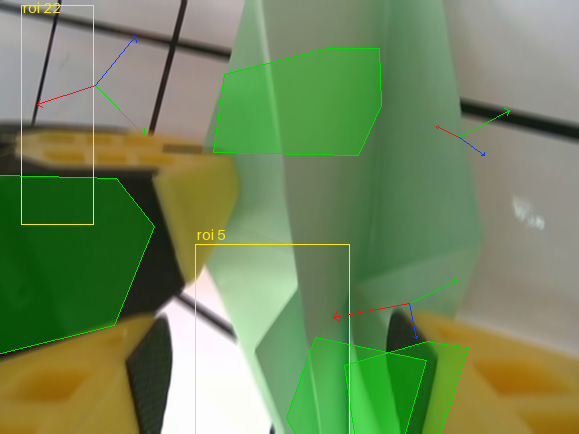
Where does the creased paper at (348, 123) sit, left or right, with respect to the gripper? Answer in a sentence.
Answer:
Aligning the TCP with the creased paper at (348, 123) requires a shift to the right.
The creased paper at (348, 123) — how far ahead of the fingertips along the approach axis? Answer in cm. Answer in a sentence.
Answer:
In the pointing direction, the distance still to close between the jaws and the creased paper at (348, 123) is 4.7 cm.
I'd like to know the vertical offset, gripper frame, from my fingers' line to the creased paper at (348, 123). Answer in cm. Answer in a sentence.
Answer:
The vertical component of the creased paper at (348, 123)'s offset from the gripper axis, in the wrist image, is 3.0 cm up.
